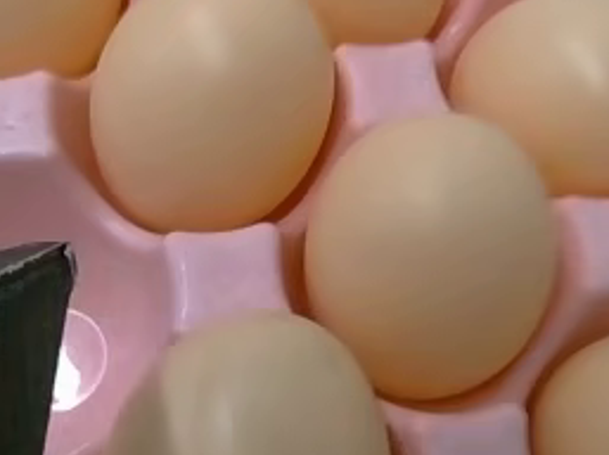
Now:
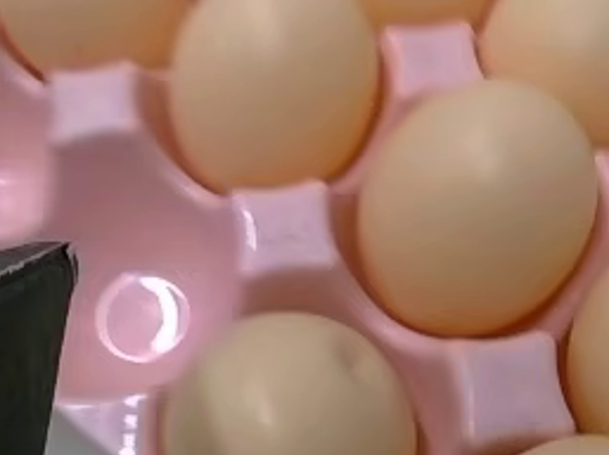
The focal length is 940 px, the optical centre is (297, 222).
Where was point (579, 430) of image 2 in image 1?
[311, 325]
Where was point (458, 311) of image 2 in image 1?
[192, 206]
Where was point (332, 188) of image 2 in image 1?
[68, 81]
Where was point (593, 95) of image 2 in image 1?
out of view
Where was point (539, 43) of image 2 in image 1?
out of view
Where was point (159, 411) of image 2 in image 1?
out of view
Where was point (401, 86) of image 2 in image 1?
out of view
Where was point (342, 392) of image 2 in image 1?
hidden
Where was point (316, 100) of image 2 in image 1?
out of view
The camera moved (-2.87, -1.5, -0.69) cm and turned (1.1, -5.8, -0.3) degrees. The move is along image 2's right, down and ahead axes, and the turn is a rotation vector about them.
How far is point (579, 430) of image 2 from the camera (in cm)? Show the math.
Same point in image 1: (311, 325)
Lens distortion: small
Without the rotation = (311, 325) rotated by (-1.1, 5.8, 0.3) degrees = (406, 344)
Shift in x = 406 - 579 = -173 px
Pixels from centre = 406 - 297 = 109 px
Depth = (focal length * move right - pixels from centre * move ahead) / shift = (940 * (-2.87) - 109 * (-0.69)) / (-173) = (-2697.8 - (-75.21)) / (-173) = -2622.59 / (-173) = 15.2 cm
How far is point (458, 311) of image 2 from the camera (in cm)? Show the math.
Same point in image 1: (192, 206)
Lens distortion: small
Without the rotation = (192, 206) rotated by (-1.1, 5.8, 0.3) degrees = (288, 224)
Shift in x = 288 - 458 = -170 px
Pixels from centre = 288 - 297 = -9 px
Depth = (focal length * move right - pixels from centre * move ahead) / shift = (940 * (-2.87) - (-9) * (-0.69)) / (-170) = (-2697.8 - 6.21) / (-170) = -2704.01 / (-170) = 15.9 cm
